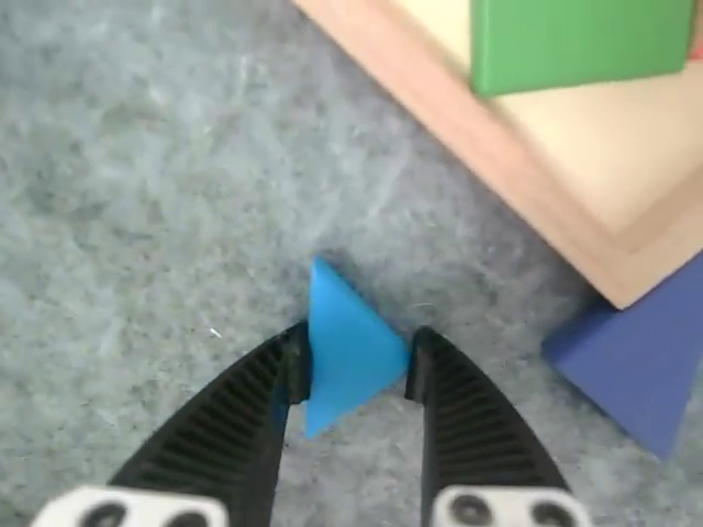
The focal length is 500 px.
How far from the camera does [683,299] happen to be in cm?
11.4

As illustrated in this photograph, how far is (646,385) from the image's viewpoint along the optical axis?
123 millimetres

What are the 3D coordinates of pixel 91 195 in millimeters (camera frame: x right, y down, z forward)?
(-55, -13, 109)

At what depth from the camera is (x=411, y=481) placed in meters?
0.144

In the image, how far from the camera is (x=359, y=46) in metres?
0.090

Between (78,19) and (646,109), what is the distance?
0.110 metres

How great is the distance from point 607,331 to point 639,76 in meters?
0.057

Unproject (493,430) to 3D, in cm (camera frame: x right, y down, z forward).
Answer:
(2.7, 3.2, 9.1)

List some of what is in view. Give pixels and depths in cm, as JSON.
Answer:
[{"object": "tray", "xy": [516, 165], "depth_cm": 9.9}, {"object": "light blue triangle", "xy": [346, 351], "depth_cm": 11.6}]

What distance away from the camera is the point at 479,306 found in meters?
0.120

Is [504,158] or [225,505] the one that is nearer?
[225,505]

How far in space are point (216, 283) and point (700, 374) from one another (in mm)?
123

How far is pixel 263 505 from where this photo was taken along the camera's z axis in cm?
8.8

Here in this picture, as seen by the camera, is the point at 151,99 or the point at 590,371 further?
the point at 590,371

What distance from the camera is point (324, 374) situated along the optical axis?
11.8 cm

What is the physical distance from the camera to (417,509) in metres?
0.149

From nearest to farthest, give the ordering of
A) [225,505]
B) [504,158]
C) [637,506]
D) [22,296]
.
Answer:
[225,505] < [504,158] < [22,296] < [637,506]

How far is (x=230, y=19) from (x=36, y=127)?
0.152 ft
